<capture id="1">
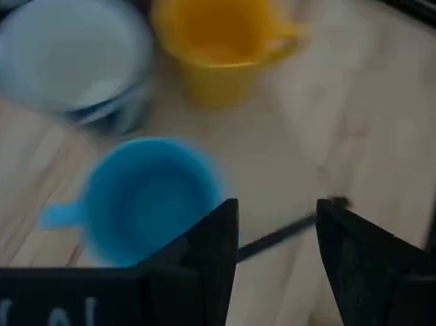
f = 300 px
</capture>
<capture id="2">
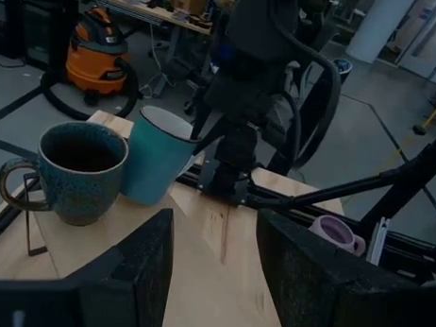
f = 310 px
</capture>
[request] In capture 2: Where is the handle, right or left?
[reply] Left
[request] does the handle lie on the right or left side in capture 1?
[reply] Right
